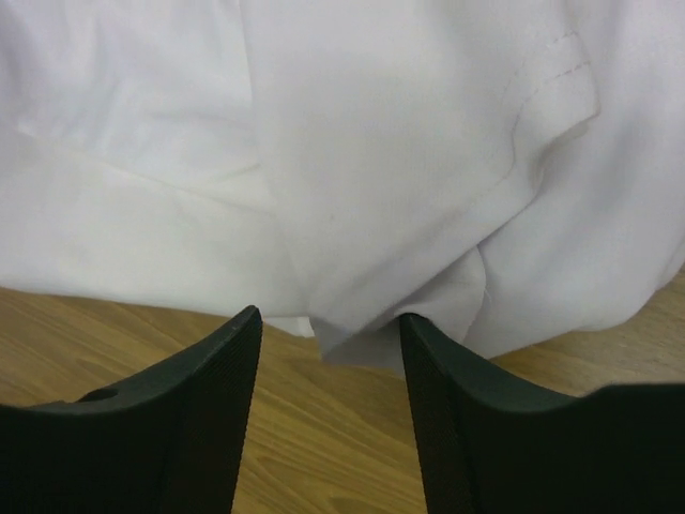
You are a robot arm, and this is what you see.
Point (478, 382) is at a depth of 80 millimeters.
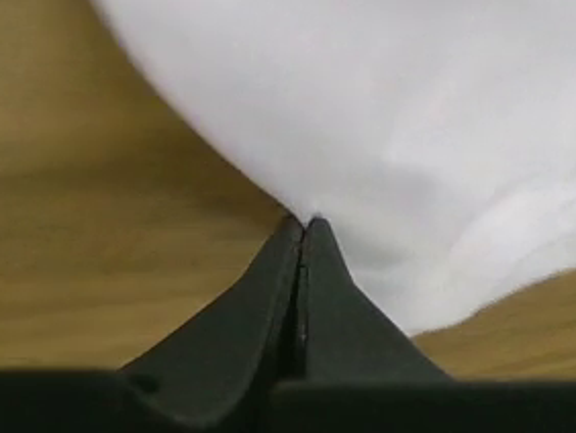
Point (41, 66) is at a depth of 192 millimeters.
